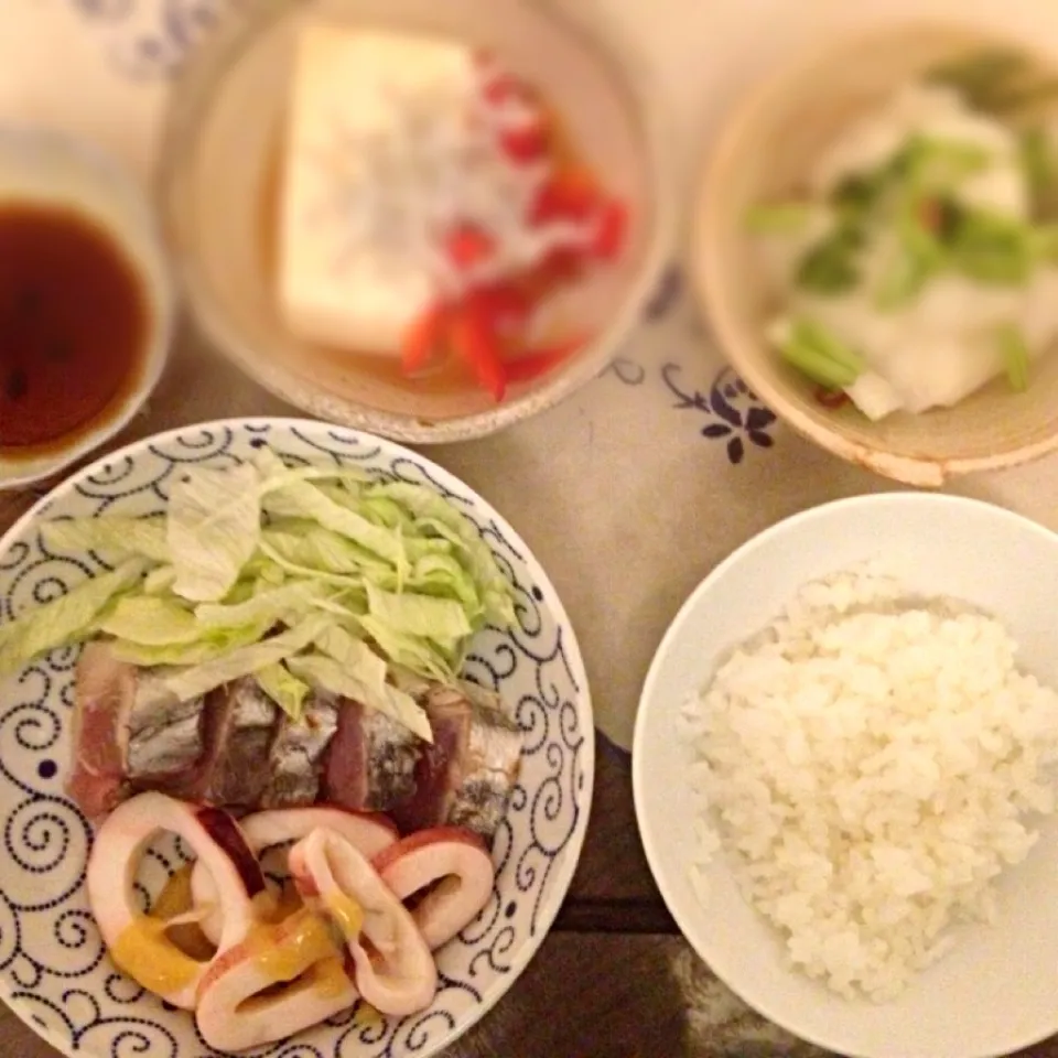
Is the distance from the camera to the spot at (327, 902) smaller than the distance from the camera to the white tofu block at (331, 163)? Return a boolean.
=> false
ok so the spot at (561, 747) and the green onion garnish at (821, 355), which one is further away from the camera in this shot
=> The spot at (561, 747) is more distant.
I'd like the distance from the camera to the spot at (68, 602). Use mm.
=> Roughly 654 millimeters.
